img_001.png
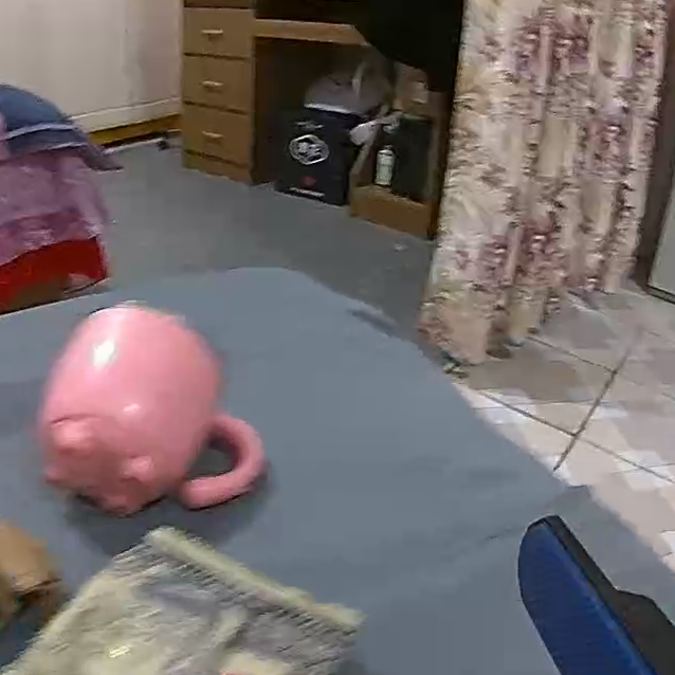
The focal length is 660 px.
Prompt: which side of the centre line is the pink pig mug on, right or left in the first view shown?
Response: left

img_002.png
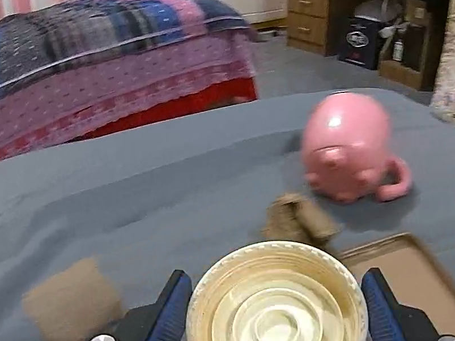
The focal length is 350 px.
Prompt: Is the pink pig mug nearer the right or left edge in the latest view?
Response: right

